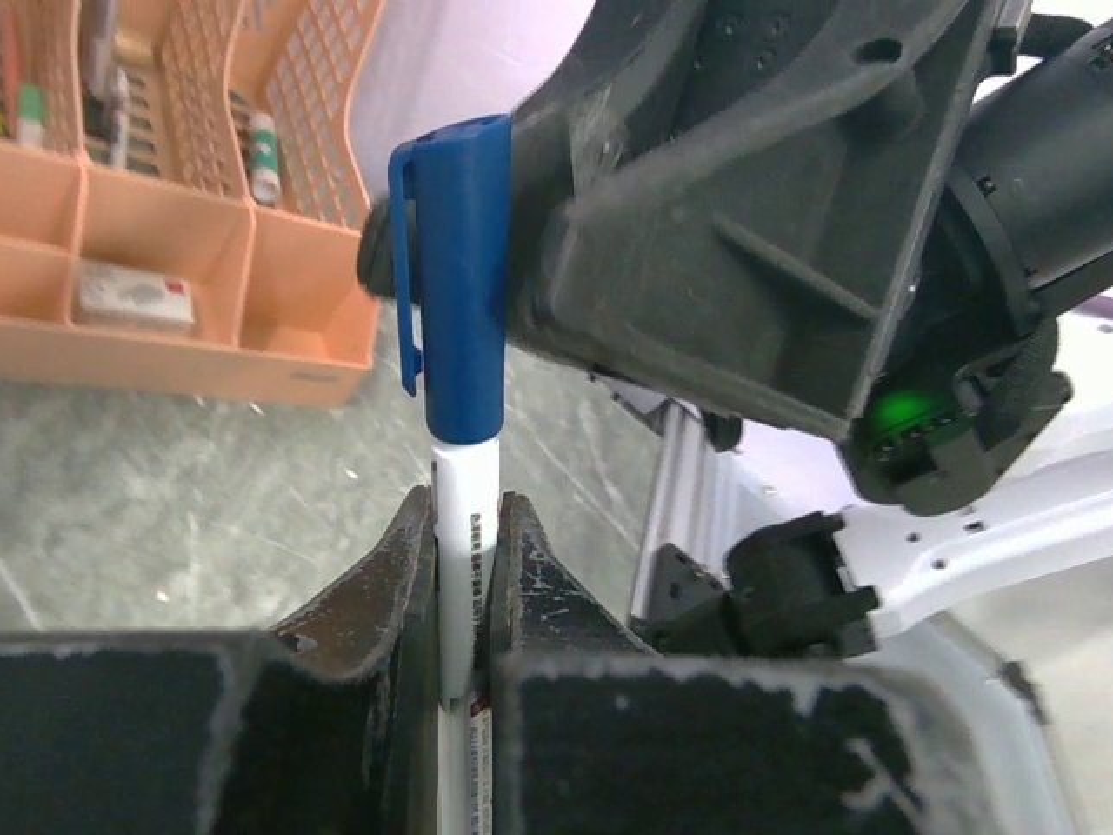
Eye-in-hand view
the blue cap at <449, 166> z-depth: 8.4 cm
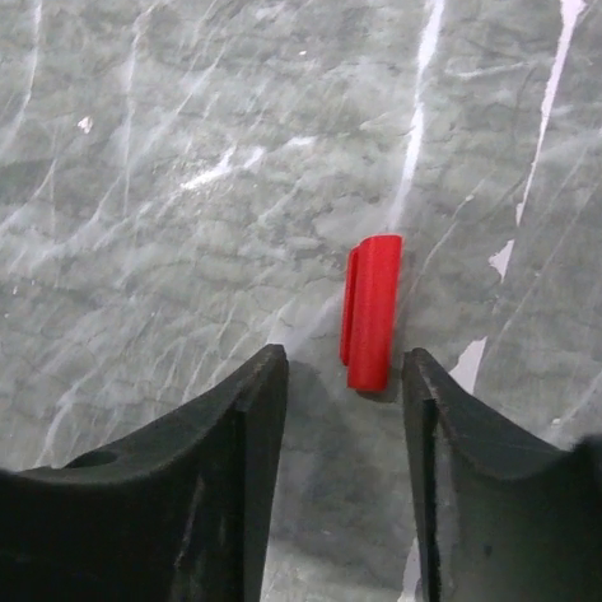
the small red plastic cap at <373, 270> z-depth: 14.8 cm
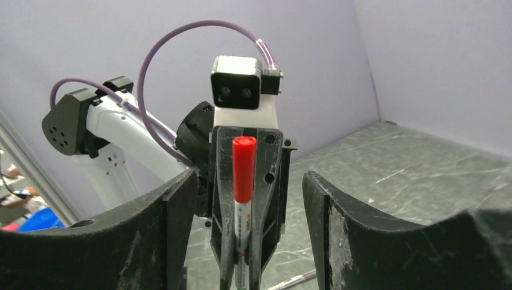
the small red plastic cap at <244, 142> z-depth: 13.5 cm
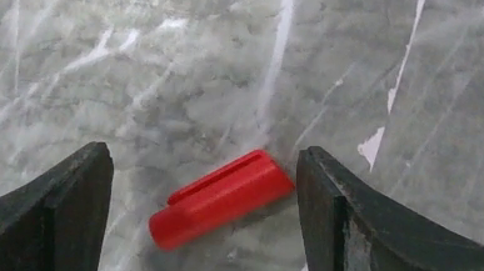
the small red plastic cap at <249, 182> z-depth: 14.9 cm
